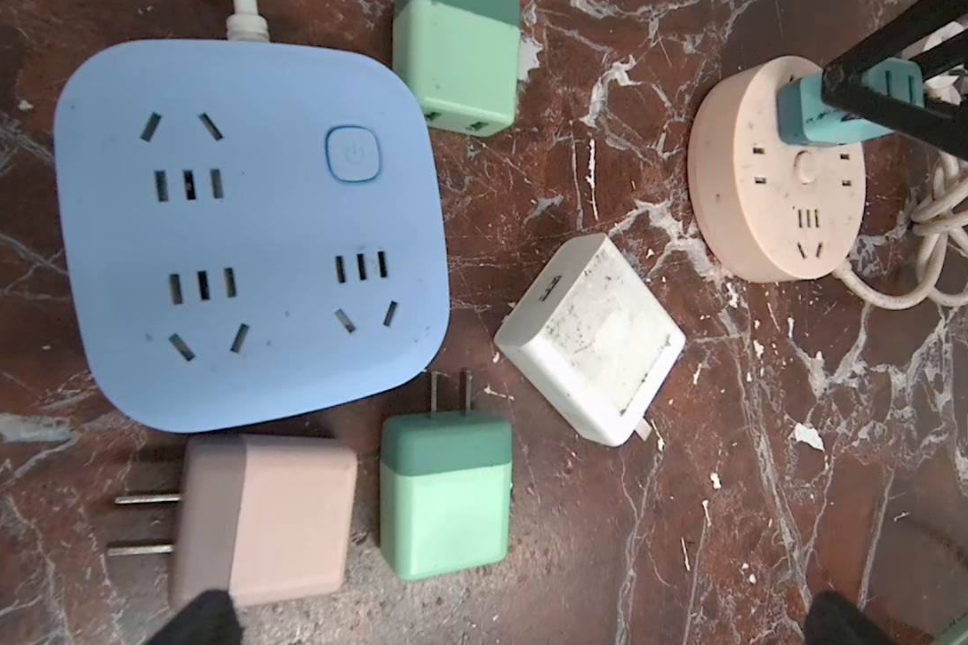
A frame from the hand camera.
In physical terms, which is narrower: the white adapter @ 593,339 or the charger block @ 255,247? white adapter
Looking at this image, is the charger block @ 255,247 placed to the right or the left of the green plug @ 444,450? left
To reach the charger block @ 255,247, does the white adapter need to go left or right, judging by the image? left
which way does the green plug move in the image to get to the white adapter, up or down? up
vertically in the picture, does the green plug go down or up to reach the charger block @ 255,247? up
